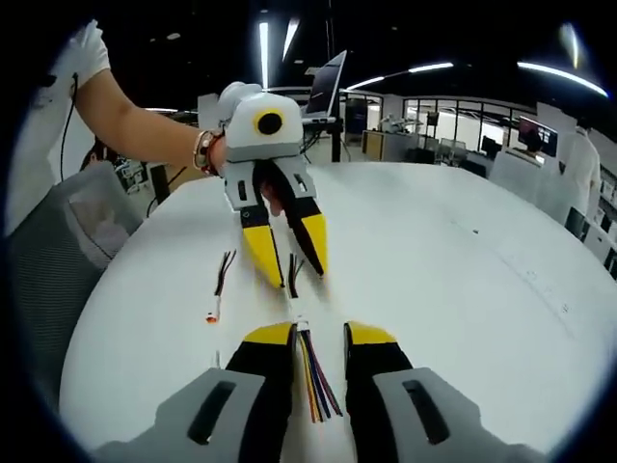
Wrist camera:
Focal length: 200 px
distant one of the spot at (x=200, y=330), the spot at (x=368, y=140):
spot at (x=368, y=140)
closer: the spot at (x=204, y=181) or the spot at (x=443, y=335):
spot at (x=443, y=335)
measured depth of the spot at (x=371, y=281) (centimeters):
18.6
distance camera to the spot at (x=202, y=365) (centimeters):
10.8
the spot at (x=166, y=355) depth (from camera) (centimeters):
10.7
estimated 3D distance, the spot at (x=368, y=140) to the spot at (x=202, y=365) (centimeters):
548.6
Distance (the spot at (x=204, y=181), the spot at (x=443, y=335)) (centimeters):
63.3
